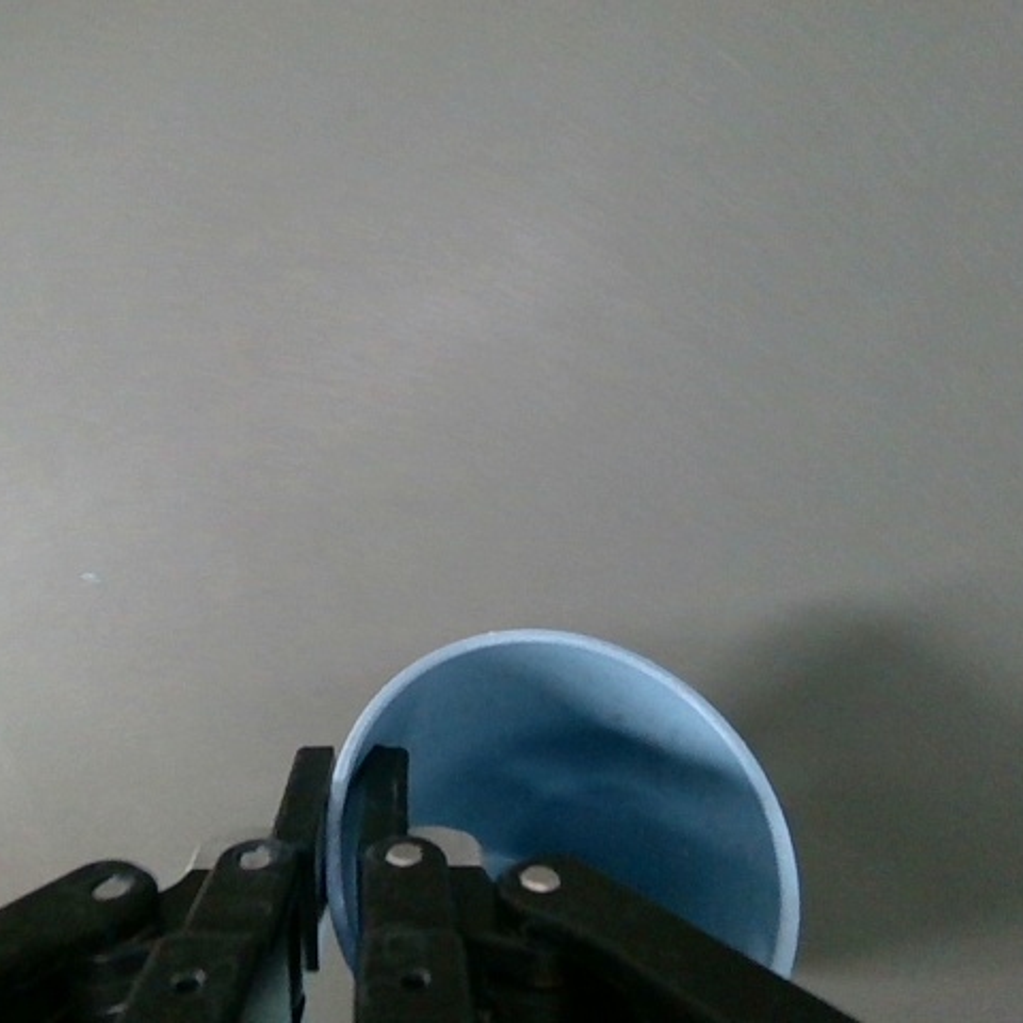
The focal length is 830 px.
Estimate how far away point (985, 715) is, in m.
0.197
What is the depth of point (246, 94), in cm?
28.8
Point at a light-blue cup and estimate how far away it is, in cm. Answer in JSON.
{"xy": [548, 740], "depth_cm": 18.2}
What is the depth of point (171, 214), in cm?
31.9
